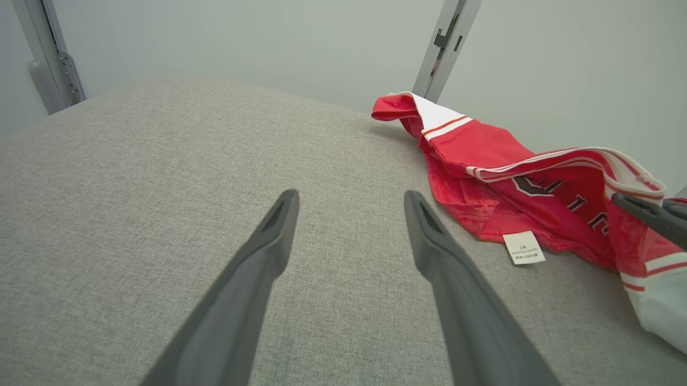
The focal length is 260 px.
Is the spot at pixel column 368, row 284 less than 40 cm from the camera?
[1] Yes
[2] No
1
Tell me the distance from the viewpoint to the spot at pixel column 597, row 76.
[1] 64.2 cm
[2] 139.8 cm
1
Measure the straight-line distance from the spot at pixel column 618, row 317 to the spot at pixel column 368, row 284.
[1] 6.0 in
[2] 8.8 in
2
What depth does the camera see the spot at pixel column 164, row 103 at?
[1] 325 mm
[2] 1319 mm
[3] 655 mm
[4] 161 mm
1
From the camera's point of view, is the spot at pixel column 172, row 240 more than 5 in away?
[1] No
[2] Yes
2
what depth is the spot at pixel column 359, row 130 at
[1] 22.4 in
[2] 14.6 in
2
